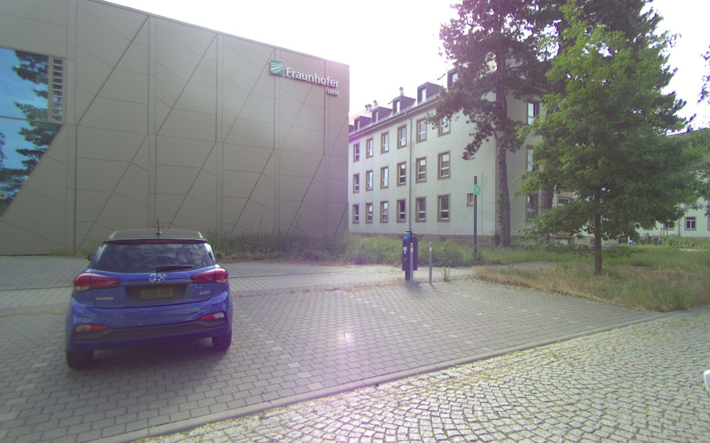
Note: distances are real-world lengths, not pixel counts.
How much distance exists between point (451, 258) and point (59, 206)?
15280 millimetres

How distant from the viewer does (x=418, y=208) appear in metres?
34.1

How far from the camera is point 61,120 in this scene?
14660 millimetres

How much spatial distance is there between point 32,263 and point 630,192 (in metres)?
17.1

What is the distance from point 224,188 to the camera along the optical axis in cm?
1762

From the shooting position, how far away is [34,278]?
9.19 m

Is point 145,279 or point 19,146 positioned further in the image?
point 19,146

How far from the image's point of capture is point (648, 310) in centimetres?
735

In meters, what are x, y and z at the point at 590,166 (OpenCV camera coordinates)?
(7.20, -1.63, 11.40)

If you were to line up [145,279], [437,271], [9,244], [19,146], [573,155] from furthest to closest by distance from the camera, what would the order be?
[19,146] > [9,244] > [437,271] > [573,155] > [145,279]

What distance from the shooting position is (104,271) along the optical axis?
13.1 ft

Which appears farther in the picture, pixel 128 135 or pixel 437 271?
pixel 128 135

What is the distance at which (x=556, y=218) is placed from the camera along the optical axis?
36.3ft

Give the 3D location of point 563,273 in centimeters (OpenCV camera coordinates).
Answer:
(625, 150, 1118)

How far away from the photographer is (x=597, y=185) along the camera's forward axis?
413 inches

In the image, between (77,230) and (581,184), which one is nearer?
(581,184)

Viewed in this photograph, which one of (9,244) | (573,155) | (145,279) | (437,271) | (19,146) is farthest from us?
(19,146)

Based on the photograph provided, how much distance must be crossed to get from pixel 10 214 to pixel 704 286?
70.9 feet

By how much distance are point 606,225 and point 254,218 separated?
46.8 feet

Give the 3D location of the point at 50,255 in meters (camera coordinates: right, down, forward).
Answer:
(-10.71, 1.16, 13.33)

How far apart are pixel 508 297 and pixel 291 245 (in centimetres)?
945

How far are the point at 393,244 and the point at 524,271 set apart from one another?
21.4ft

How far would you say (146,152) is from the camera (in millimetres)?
16029
